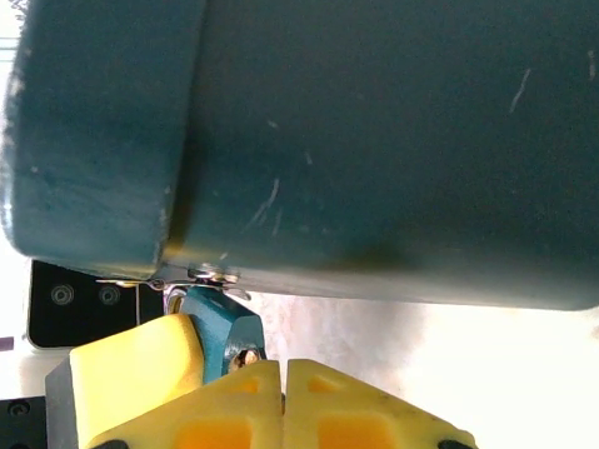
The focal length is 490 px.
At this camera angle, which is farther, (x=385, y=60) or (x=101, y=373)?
(x=101, y=373)

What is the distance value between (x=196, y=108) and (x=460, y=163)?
1.53 inches

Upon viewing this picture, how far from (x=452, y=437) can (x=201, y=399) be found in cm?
3.6

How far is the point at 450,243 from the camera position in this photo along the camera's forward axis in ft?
0.245

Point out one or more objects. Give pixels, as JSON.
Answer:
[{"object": "key", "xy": [246, 357]}]

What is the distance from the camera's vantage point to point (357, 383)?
0.269ft

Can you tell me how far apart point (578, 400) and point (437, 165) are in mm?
74

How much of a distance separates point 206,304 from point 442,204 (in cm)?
6.7

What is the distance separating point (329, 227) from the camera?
0.069m

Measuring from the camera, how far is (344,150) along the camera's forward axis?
67mm

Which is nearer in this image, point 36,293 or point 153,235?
point 153,235

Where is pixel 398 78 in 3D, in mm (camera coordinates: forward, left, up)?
(69, -14, 21)

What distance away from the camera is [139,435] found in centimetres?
6.6

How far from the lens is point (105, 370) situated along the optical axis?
119mm

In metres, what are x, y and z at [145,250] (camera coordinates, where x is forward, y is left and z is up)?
(0.065, 0.021, -0.003)

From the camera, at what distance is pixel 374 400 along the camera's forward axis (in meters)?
0.075

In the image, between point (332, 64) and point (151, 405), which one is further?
point (151, 405)

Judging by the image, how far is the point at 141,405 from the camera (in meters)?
0.112
